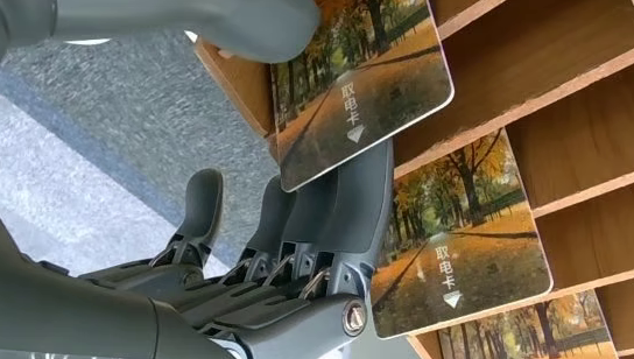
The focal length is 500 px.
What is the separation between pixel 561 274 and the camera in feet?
0.390

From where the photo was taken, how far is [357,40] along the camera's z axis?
4.58 inches

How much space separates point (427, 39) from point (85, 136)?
1.053 metres

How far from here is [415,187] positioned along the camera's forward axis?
13.0 centimetres

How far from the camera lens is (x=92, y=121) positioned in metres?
0.999

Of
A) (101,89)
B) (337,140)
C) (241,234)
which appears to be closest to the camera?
(337,140)

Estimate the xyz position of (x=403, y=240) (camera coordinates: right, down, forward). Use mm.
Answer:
(22, 16, 129)

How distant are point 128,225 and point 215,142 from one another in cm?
37.7

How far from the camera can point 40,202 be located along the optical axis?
1.180 meters

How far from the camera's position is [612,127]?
0.108 meters

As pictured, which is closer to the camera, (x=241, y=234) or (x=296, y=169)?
(x=296, y=169)

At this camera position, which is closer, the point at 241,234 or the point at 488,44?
the point at 488,44

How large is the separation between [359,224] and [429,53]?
0.045 meters

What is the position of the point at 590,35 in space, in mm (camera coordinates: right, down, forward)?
(54, -28, 99)

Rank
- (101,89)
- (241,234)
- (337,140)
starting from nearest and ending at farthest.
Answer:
(337,140) → (101,89) → (241,234)

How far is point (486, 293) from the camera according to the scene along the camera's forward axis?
110mm

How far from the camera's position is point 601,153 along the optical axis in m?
0.106

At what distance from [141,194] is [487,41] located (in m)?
1.124

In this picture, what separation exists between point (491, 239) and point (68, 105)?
1.015m

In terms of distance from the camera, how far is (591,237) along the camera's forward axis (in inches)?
4.69

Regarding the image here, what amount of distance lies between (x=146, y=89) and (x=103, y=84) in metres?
0.078

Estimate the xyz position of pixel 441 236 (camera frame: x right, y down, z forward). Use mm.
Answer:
(30, 14, 122)

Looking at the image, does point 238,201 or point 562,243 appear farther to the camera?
point 238,201
